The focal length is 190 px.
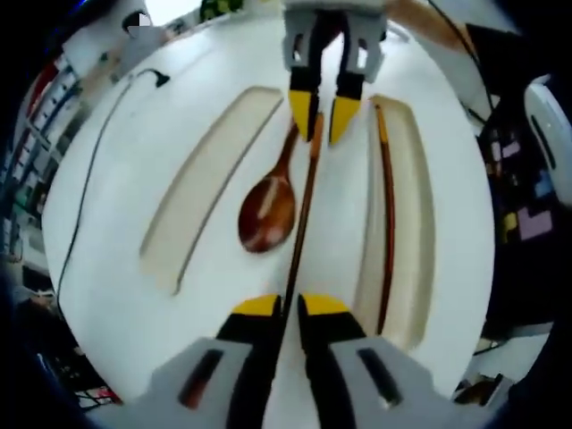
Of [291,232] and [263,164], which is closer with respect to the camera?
[291,232]

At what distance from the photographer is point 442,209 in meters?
0.138

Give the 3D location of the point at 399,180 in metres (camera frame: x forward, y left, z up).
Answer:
(0.148, -0.099, 0.029)

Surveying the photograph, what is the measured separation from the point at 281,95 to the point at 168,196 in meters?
0.170

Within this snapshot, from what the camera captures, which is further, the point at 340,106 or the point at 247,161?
the point at 247,161

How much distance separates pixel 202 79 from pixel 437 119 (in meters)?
0.379

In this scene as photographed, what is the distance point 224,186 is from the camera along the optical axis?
0.510 feet

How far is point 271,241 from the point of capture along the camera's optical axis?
0.398 feet

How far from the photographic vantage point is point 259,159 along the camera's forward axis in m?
0.162

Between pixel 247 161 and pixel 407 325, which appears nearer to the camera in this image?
pixel 407 325

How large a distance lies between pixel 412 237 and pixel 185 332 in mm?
203

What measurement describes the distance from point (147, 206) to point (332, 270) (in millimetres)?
187

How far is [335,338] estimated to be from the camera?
5.9 cm

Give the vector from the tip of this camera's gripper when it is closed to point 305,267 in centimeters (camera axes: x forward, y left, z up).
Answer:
(0.4, -1.2, 1.1)

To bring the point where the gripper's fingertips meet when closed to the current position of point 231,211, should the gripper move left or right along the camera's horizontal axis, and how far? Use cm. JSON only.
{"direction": "left", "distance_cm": 4.5}

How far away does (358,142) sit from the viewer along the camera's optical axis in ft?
0.541

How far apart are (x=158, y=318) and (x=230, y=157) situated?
16.5 cm

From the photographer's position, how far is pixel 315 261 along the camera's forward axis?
130 mm

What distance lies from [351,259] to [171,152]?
214mm

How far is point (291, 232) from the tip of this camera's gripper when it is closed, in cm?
3.8

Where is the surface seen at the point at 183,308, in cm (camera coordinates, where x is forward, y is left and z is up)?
(11.9, 8.8, -7.8)

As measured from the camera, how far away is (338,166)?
0.156m

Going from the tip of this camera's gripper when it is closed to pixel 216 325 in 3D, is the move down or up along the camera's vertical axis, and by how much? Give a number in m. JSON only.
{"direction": "down", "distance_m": 0.036}

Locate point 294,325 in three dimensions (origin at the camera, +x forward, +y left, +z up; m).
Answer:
(0.115, -0.002, -0.080)

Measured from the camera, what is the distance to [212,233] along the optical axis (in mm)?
140
